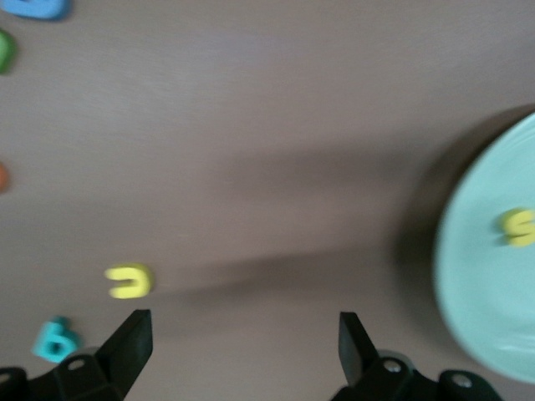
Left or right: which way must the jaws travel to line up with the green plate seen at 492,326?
right
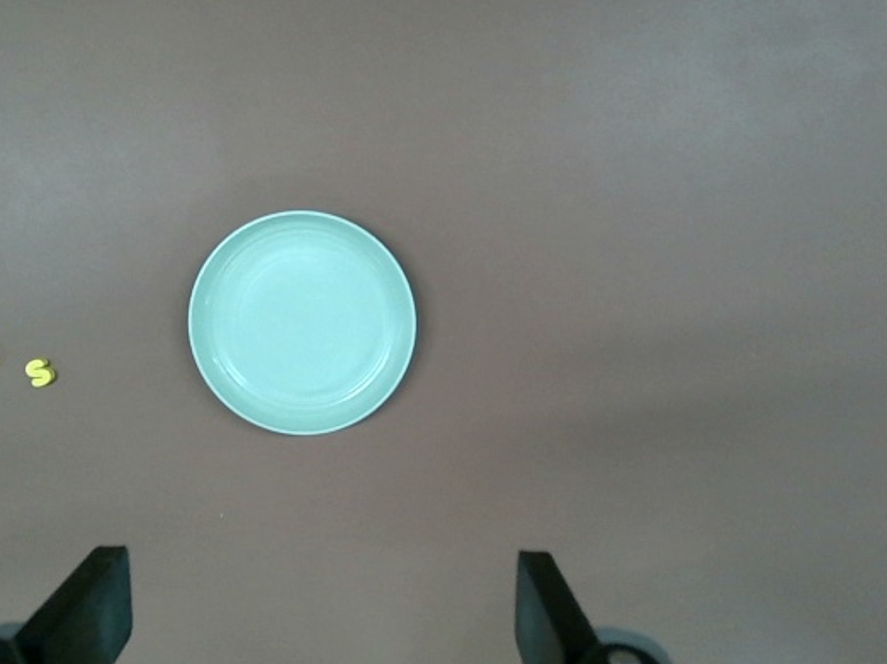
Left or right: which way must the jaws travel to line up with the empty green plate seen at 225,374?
left
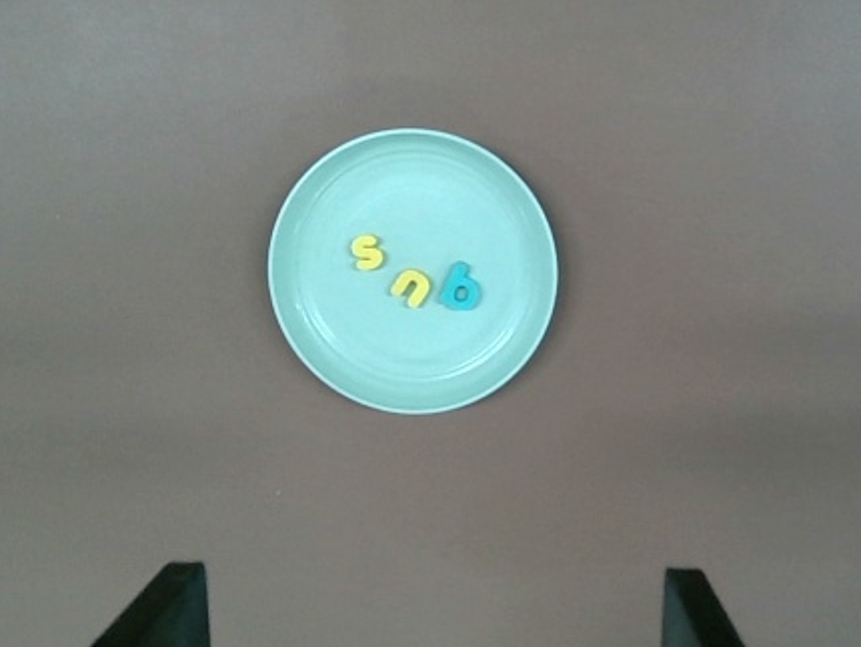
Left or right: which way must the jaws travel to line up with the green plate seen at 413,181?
left
